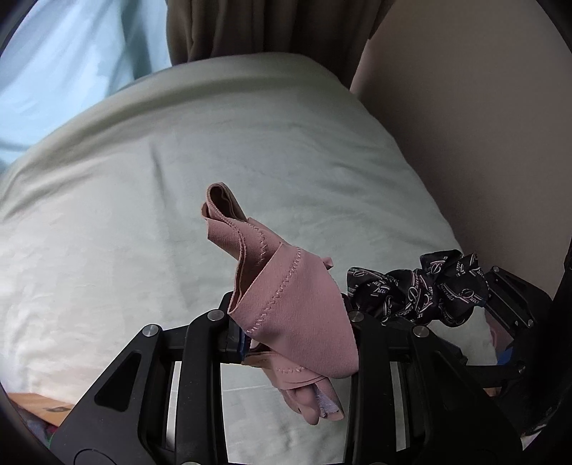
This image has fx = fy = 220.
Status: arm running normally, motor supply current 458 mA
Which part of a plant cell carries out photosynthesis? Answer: The chloroplast
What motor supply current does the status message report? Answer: The motor supply current is 458 mA.
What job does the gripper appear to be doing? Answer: Picking up or moving a cloth item
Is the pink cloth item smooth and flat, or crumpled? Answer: Crumpled
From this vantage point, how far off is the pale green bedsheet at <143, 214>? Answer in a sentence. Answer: The camera sees the pale green bedsheet at <143, 214> at a depth of 0.199 metres.
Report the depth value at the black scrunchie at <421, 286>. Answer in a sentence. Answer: From the look of it, the black scrunchie at <421, 286> is 0.115 metres from the camera.
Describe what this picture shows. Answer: A black gripper is at a pink cloth item above a pale sheet, with a black-and-white patterned cloth item to the right.
